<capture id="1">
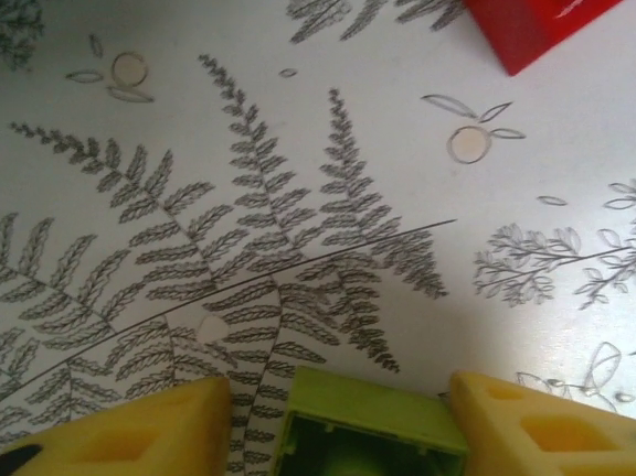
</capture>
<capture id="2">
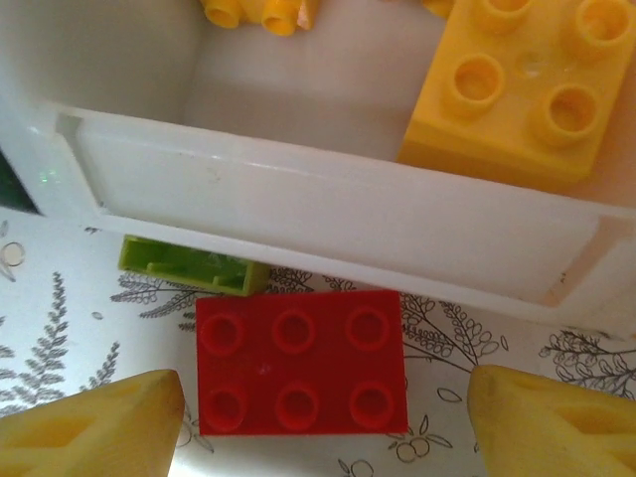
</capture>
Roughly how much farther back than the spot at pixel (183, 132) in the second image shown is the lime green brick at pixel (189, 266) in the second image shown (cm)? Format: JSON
{"answer_cm": 2.3}
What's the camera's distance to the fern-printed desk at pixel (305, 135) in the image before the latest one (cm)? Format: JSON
{"answer_cm": 9.1}
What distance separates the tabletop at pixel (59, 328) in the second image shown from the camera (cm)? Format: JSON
{"answer_cm": 11.4}
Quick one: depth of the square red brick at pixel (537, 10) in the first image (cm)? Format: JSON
{"answer_cm": 7.0}
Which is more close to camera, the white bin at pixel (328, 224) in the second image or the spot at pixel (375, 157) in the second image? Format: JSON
{"answer": "white bin at pixel (328, 224) in the second image"}
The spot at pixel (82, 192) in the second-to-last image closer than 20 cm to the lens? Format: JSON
{"answer": true}
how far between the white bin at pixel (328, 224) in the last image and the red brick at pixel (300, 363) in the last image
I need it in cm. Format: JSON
{"answer_cm": 3.5}
